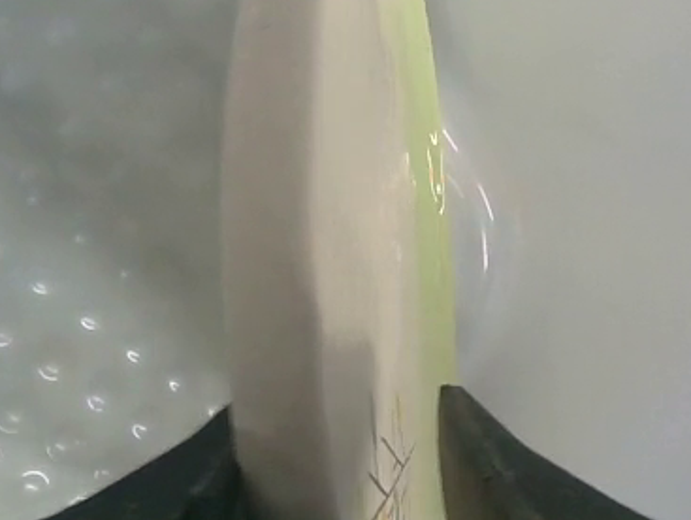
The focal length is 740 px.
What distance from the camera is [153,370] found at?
0.769 feet

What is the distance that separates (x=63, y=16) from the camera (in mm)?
204

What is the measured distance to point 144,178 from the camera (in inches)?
8.79

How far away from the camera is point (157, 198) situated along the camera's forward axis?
22.7 centimetres

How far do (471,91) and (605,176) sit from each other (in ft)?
0.17

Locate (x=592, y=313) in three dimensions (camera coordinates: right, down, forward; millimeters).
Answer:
(89, 19, 263)

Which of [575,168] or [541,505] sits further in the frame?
[575,168]

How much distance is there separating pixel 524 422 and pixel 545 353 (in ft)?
0.09

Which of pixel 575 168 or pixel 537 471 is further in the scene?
pixel 575 168

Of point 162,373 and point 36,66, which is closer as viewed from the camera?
point 36,66

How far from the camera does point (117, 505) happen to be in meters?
0.08

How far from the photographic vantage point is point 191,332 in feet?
0.79

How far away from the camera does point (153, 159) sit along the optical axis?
224mm

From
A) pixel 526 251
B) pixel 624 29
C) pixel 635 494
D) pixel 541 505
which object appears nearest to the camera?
pixel 541 505

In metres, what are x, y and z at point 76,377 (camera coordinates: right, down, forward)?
(-0.081, 0.035, 0.221)

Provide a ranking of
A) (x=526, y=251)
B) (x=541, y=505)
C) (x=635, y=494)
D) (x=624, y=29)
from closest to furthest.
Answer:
(x=541, y=505) → (x=624, y=29) → (x=635, y=494) → (x=526, y=251)

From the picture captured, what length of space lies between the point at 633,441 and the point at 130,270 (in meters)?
0.17

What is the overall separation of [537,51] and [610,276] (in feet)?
0.27

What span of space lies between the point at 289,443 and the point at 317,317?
0.056 ft

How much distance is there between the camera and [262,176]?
0.312ft

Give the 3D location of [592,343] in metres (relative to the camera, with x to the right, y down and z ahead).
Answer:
(0.089, 0.030, 0.262)

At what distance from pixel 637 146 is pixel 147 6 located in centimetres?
15.1

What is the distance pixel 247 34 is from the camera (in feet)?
0.32
